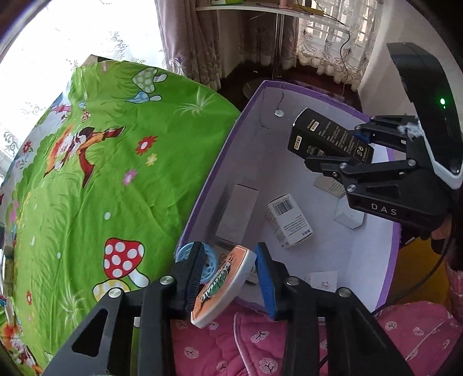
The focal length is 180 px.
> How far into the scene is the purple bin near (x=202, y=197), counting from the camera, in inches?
Close to 6.9 inches.
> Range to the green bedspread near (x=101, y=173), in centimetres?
It's 19.7 centimetres away.
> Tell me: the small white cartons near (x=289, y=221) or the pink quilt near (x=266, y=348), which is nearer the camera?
It's the pink quilt.
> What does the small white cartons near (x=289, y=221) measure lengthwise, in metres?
My estimate is 0.069 metres.
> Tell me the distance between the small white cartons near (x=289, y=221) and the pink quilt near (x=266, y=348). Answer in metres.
Approximately 0.165 metres.
